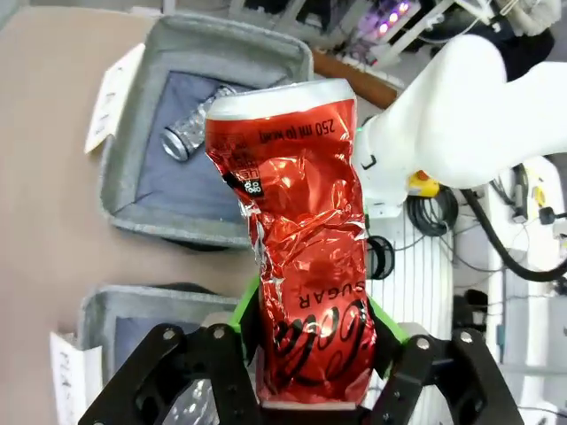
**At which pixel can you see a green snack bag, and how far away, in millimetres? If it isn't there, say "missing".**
missing

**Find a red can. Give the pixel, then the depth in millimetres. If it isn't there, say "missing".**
(301, 257), 108 mm

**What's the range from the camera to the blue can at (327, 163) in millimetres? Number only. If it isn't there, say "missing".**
missing

